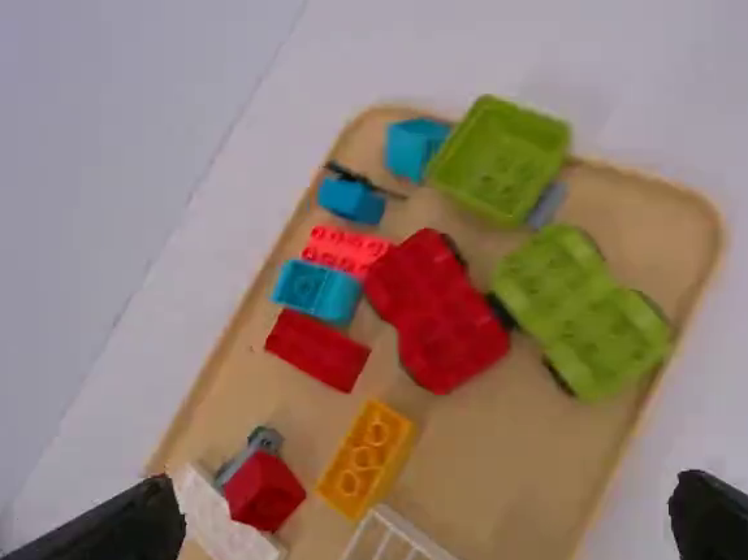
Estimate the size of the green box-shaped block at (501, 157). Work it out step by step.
Physical size ≈ 6.6 cm
Opposite edges: (465, 209), (535, 110)
Size in pixels = sqrt((535 - 465)^2 + (209 - 110)^2) = 121 px
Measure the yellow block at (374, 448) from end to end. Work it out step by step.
Physical size ≈ 6.6 cm
Opposite edges: (338, 511), (397, 410)
Size in pixels = sqrt((397 - 338)^2 + (511 - 410)^2) = 117 px
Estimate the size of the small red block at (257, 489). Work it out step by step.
Physical size ≈ 4.2 cm
Opposite edges: (237, 472), (288, 516)
Size in pixels = sqrt((288 - 237)^2 + (516 - 472)^2) = 67 px
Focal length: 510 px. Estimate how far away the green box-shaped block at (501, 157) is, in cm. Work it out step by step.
Distance = focal length * physical size / size in pixels = 510 * 6.6 / 121 = 27.8 cm
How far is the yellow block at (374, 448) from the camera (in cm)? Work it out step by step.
Distance = focal length * physical size / size in pixels = 510 * 6.6 / 117 = 28.8 cm
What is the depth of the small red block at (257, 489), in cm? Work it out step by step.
Distance = focal length * physical size / size in pixels = 510 * 4.2 / 67 = 32.0 cm
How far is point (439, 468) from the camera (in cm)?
29.6
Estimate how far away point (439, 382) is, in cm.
28.9
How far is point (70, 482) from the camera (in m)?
0.40
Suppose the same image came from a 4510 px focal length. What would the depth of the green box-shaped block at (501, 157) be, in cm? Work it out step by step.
Distance = focal length * physical size / size in pixels = 4510 * 6.6 / 121 = 246.0 cm
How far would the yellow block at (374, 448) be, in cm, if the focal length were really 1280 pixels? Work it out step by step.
Distance = focal length * physical size / size in pixels = 1280 * 6.6 / 117 = 72.2 cm
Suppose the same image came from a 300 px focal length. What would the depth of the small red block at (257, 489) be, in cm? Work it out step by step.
Distance = focal length * physical size / size in pixels = 300 * 4.2 / 67 = 18.8 cm
